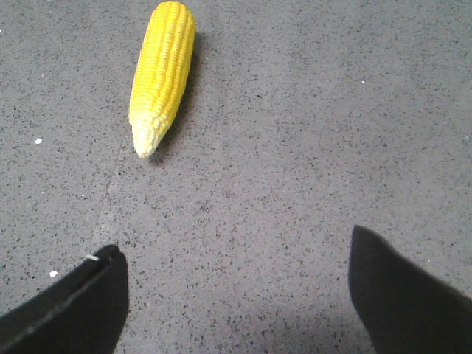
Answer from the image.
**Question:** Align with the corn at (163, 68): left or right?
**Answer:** left

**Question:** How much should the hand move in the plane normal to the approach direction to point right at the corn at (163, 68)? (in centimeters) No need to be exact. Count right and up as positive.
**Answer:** (-7, 4)

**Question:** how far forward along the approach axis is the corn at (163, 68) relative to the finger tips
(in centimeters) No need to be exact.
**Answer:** 24

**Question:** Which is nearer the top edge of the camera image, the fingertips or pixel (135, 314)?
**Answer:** the fingertips

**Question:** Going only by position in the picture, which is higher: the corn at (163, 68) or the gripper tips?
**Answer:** the corn at (163, 68)

